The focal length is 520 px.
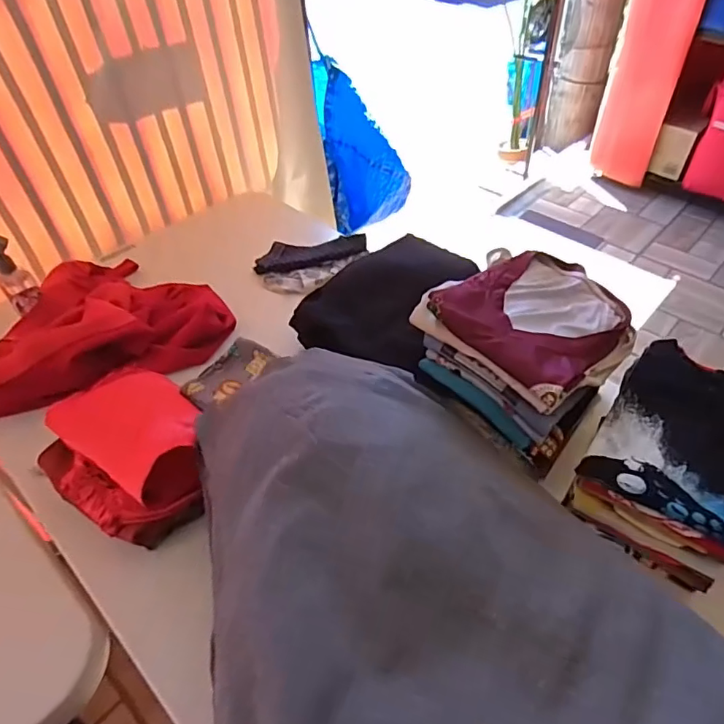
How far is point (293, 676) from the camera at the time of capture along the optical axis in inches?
15.53

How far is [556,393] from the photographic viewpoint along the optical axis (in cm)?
57.0

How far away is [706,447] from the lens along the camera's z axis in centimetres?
55.8

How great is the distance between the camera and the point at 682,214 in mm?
2409

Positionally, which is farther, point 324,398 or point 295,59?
point 295,59

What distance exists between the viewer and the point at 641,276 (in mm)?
2159

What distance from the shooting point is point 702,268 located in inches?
83.00

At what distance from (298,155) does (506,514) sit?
1176 mm

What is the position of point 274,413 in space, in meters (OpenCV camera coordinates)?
(-0.100, 0.060, 0.611)

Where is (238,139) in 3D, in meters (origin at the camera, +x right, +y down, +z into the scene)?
(-0.293, -0.532, 1.271)

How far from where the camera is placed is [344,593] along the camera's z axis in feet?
1.462

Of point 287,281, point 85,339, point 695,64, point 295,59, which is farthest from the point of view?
point 695,64

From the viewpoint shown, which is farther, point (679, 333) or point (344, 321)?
point (679, 333)

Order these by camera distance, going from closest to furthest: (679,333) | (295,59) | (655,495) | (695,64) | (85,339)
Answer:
(655,495)
(85,339)
(295,59)
(679,333)
(695,64)

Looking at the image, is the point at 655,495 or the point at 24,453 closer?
the point at 655,495

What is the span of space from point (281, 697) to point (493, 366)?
40.7cm

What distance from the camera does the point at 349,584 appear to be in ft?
1.480

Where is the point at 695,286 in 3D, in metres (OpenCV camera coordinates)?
(1.349, -0.305, 2.029)

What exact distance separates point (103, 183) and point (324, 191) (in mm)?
595

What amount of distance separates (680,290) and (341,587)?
2.109 m

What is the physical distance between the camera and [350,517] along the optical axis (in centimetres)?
49.7

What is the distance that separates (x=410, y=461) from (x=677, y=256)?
2170 millimetres

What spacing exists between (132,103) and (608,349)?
3.307 ft
